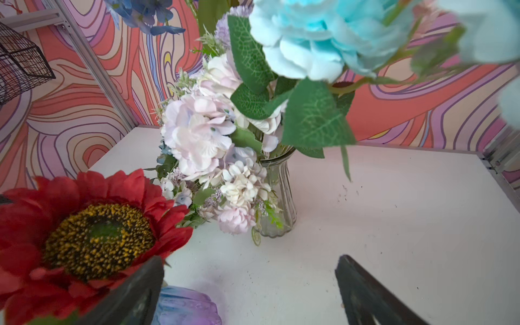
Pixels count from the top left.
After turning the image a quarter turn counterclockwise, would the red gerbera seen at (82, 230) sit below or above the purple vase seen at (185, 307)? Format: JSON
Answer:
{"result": "below"}
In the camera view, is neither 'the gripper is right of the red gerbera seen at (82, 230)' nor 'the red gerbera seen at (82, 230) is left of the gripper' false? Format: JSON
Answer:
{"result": "yes"}
